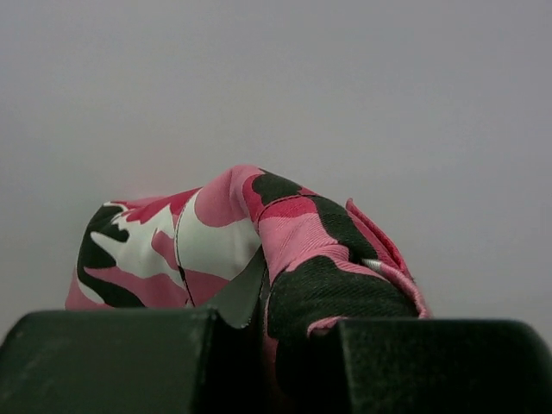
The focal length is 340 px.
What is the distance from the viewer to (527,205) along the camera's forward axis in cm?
37.1

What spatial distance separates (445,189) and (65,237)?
333 mm

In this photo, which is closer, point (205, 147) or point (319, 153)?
point (205, 147)

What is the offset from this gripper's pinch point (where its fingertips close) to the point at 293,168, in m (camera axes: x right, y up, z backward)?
(0.010, 0.051, -0.128)

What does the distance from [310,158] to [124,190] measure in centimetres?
14.6

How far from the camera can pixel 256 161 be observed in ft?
0.875

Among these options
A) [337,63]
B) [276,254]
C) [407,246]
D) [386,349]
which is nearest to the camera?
[386,349]

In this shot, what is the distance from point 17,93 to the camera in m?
0.210

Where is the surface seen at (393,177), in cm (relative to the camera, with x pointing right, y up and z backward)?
(10.4, 2.8, -30.8)

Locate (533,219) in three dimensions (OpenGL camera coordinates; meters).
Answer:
(0.289, -0.014, -0.380)

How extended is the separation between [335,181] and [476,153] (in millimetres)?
152

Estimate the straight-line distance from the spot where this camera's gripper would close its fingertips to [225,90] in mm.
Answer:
146

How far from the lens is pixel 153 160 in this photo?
0.245 meters

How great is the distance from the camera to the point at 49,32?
0.673ft

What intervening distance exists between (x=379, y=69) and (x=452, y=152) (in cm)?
11.2

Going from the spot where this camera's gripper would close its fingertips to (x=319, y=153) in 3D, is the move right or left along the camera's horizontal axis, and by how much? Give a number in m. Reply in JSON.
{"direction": "right", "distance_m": 0.031}

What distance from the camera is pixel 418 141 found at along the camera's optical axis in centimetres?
30.5

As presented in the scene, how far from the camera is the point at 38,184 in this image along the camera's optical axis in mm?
229

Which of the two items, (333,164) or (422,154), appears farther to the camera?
(422,154)

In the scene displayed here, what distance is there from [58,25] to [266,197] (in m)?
0.193

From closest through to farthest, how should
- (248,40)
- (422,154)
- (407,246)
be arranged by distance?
1. (248,40)
2. (422,154)
3. (407,246)

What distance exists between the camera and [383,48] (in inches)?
10.56

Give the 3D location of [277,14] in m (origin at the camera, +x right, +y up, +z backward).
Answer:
(-0.002, 0.138, -0.238)

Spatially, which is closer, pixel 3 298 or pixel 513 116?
pixel 3 298

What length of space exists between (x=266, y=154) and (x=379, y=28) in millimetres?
134

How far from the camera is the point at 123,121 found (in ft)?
0.760

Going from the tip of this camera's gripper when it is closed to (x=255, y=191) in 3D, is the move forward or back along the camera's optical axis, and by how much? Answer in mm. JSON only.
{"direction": "back", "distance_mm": 28}
